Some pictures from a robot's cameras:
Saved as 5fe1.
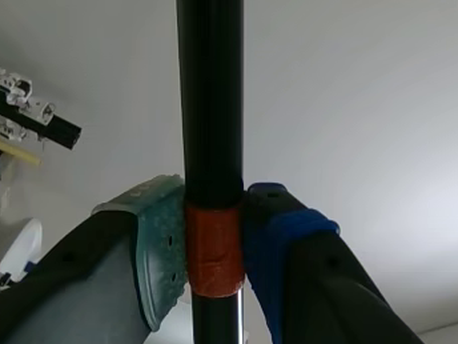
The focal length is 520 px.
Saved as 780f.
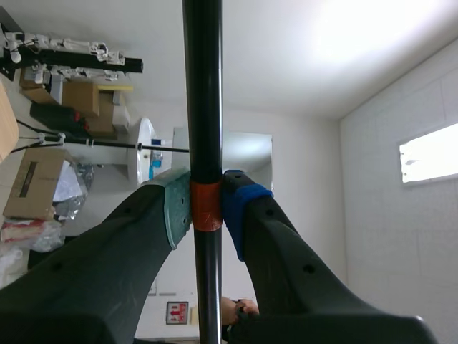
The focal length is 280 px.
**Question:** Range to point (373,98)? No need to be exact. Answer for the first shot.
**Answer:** 1.4 m

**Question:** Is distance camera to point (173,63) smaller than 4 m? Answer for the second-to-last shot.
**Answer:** yes

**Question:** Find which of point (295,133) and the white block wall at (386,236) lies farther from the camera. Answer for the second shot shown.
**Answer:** point (295,133)

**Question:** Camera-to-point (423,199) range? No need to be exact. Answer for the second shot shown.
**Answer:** 1.7 m

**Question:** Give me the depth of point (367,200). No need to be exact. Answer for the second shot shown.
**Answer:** 2.4 m

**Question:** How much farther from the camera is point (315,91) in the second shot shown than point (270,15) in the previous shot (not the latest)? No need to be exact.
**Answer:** 1.0 m

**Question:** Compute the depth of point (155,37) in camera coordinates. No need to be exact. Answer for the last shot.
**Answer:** 1.7 m

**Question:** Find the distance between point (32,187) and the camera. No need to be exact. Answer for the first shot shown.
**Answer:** 2.6 m

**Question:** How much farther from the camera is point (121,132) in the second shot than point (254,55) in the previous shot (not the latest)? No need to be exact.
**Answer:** 1.1 m

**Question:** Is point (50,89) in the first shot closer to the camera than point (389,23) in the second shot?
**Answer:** no

